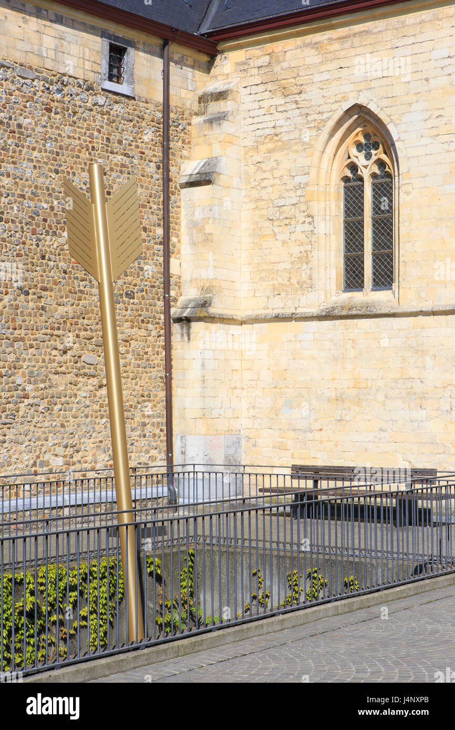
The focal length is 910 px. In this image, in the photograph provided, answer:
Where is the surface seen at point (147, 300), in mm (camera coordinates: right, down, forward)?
(-1512, -1225, 17234)

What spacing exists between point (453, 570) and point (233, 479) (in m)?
7.88

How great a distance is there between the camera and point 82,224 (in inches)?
374

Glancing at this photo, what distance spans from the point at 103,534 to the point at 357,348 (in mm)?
6362

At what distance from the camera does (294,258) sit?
17.6m

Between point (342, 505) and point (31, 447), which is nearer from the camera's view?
point (342, 505)

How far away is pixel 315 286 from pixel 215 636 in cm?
1081

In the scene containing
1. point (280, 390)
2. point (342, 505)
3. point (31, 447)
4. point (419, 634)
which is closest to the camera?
point (419, 634)

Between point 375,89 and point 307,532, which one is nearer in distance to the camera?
point 307,532

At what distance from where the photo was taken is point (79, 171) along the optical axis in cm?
1609

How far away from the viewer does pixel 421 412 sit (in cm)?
1586

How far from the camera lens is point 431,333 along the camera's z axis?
1577 cm

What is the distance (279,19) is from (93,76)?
3908mm

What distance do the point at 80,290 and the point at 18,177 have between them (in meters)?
2.21

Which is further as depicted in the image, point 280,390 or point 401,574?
point 280,390

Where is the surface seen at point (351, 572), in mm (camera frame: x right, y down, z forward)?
(1387, 2329, 10234)

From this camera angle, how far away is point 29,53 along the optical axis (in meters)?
15.1

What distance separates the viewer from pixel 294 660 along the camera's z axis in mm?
6789

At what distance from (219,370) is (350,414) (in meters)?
2.70

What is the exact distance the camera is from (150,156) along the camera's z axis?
17469 millimetres

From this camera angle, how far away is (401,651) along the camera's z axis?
7.02 metres

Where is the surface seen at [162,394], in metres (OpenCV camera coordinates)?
(-1.25, 0.57, 17.41)
